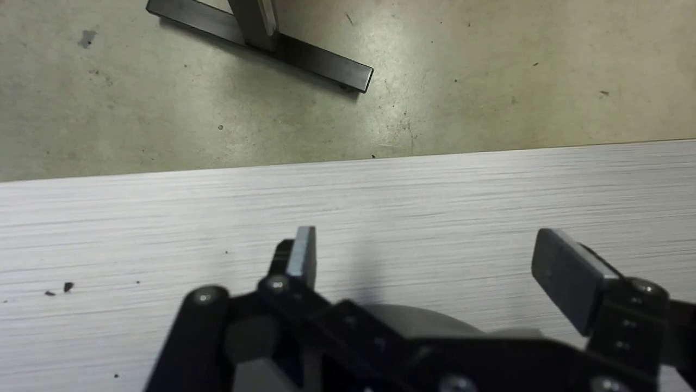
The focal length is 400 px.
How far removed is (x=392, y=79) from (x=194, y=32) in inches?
22.82

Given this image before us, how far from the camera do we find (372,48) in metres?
1.171

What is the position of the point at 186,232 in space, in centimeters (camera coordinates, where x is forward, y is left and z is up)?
(24.7, 10.0, -2.2)

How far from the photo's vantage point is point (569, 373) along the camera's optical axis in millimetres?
77

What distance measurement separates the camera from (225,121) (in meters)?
1.154

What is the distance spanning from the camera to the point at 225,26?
3.532 ft

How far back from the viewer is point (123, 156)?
1132 mm

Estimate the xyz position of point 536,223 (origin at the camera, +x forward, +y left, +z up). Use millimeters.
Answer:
(271, -128, -19)

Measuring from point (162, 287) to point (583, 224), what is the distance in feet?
0.919

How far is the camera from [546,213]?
10.67 inches

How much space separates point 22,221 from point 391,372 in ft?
0.846

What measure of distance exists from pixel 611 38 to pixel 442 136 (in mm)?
607

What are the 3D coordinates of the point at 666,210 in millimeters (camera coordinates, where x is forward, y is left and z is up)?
(279, -223, -11)

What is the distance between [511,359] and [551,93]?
1.328 meters

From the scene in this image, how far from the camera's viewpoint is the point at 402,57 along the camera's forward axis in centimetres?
118.1

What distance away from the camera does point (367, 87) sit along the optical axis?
1113 mm

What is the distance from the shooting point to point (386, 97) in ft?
3.893

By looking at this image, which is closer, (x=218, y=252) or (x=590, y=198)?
(x=218, y=252)

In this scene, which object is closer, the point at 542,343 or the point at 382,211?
the point at 542,343

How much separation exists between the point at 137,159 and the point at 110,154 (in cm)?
7.2

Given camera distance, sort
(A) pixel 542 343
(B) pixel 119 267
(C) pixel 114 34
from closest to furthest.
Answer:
(A) pixel 542 343, (B) pixel 119 267, (C) pixel 114 34

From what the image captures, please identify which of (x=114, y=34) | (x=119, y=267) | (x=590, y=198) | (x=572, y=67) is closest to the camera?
(x=119, y=267)
